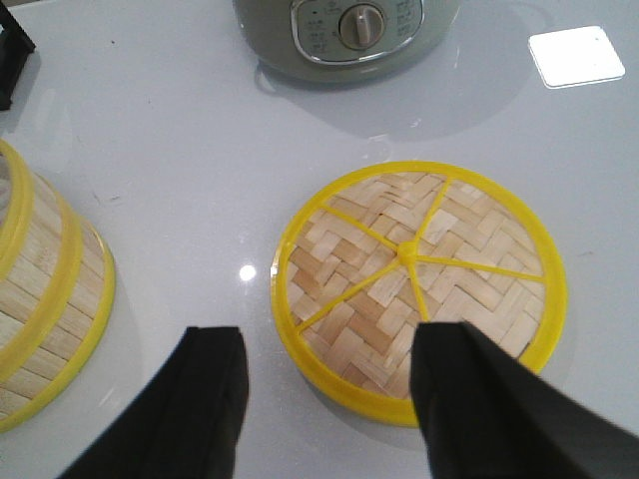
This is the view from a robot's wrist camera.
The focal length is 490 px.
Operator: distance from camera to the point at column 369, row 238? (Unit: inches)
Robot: Approximately 15.2 inches.
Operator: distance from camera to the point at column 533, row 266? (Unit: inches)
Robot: Approximately 14.5 inches.
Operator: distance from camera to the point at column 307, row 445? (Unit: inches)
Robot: Approximately 13.6 inches.
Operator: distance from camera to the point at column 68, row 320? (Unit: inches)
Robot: Approximately 14.7 inches.
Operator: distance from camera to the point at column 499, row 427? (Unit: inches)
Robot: Approximately 3.1 inches.
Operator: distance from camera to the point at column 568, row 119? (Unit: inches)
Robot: Approximately 18.3 inches.
